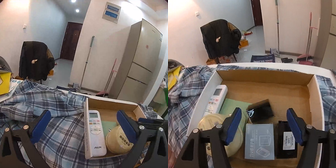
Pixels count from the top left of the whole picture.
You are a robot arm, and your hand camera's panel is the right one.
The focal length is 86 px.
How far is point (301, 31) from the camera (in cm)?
106.7
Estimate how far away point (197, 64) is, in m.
1.340
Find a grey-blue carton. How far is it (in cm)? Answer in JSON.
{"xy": [259, 142], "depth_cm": 11.5}
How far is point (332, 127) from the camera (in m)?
0.123
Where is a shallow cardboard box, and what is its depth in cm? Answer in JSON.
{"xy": [314, 91], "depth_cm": 14.8}
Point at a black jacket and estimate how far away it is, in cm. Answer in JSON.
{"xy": [221, 38], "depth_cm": 101.8}
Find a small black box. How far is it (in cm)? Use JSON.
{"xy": [260, 110], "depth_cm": 13.6}
